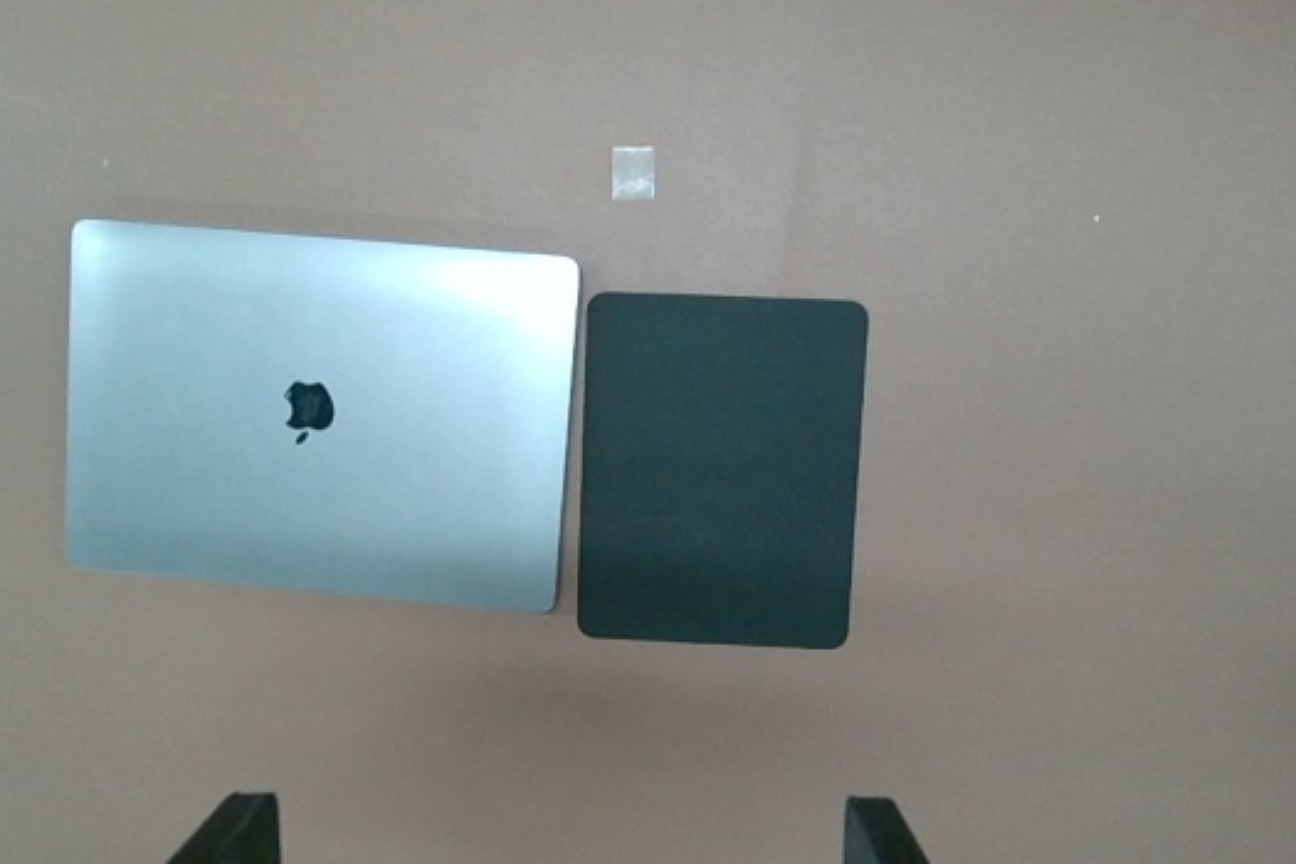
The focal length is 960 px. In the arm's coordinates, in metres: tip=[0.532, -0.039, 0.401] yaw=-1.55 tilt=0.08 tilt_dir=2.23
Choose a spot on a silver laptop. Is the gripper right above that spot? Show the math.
Silver laptop: pixel (307, 411)
Where the gripper would land: (653, 467)
Error right in the picture ≈ -0.203 m
Error up in the picture ≈ 0.038 m
Picture right, in the arm's axes = (cos(yaw), sin(yaw)) = (cos(-1.55), sin(-1.55)) = (0.021, -1.000)
Picture up, in the arm's axes = (-sin(yaw), cos(yaw)) = (1.000, 0.021)
Move = error right * picture right + error up * picture up = -0.203 * (0.021, -1.000) + 0.038 * (1.000, 0.021) = (0.034, 0.204) m
Target = tip + move = (0.532, -0.039) + (0.034, 0.204) = (0.566, 0.165) m
Length of the move = sqrt(0.034^2 + 0.204^2) = 0.207 m
Lined up (within 0.02 m)? 0.207 >= 0.02, so no
